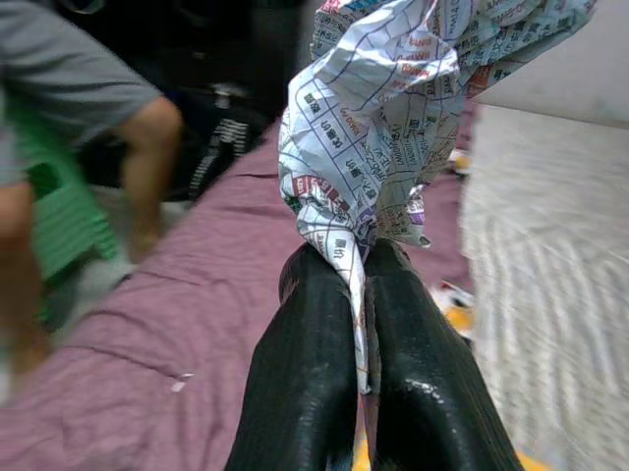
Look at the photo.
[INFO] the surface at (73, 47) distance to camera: 837 millimetres
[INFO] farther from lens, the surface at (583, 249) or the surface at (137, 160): the surface at (137, 160)
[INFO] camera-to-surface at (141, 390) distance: 396 millimetres
